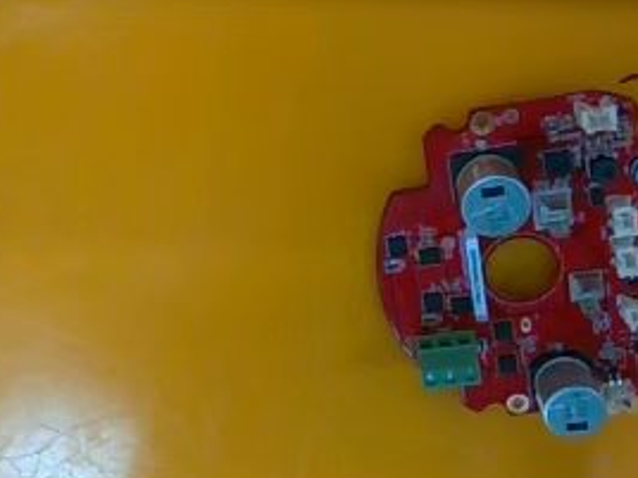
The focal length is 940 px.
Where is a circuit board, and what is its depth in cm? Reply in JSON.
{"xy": [636, 250], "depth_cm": 23.2}
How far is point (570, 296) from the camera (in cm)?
24.5
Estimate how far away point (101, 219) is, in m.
0.246
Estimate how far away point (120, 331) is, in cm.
25.9
